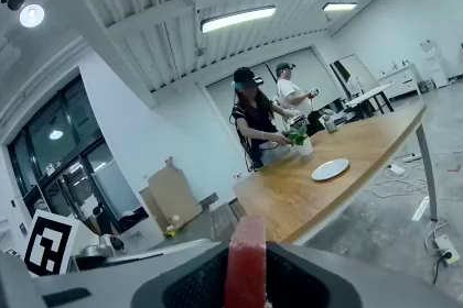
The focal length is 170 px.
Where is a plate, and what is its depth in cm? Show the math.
Location: (331, 172)
Opposite edges: (312, 179), (349, 160)
Apparent span = √((349 − 312)² + (179 − 160)²) = 42 px
Real span ≈ 16.2 cm
Distance = focal length × real span / apparent span = 170 × 16.2 / 42 = 65.6 cm
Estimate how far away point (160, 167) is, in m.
3.150
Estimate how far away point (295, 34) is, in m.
3.720
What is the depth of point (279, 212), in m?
0.565
